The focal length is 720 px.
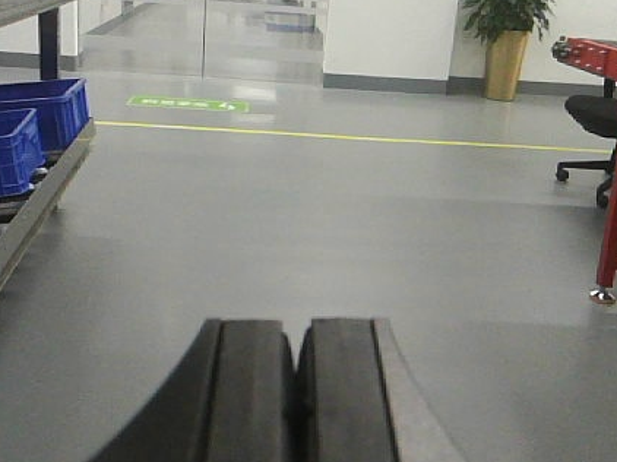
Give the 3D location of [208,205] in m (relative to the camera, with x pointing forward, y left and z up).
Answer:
(2.811, 0.393, 0.101)

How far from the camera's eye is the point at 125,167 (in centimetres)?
316.7

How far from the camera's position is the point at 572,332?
83.21 inches

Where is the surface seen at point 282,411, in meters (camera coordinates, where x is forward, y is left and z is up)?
(0.095, 0.003, -0.023)

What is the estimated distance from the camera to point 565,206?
313.4 centimetres

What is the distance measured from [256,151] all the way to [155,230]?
1.152 metres

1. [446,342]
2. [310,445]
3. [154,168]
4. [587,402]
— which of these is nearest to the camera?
[310,445]

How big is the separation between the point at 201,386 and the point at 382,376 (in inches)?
0.97

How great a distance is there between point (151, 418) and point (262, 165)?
3.278 metres

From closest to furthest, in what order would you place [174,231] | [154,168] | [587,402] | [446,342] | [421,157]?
[587,402]
[446,342]
[174,231]
[154,168]
[421,157]

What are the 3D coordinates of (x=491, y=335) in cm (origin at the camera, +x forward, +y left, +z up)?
(205.4, -50.8, -28.7)

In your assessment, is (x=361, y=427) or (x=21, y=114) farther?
(x=21, y=114)

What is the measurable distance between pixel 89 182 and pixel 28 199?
4.170ft

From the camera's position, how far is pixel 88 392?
1.652 meters

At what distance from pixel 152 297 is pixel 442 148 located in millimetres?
2261

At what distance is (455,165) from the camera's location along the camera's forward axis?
3.585 metres

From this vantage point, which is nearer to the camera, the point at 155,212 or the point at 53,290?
the point at 53,290

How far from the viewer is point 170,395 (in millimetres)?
96

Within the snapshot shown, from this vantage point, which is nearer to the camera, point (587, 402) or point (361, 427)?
point (361, 427)

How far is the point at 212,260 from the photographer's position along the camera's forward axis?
233.8 cm

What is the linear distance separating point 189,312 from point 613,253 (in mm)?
1304

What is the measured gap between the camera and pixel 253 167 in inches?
130.33

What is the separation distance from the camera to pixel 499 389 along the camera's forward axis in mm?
1811
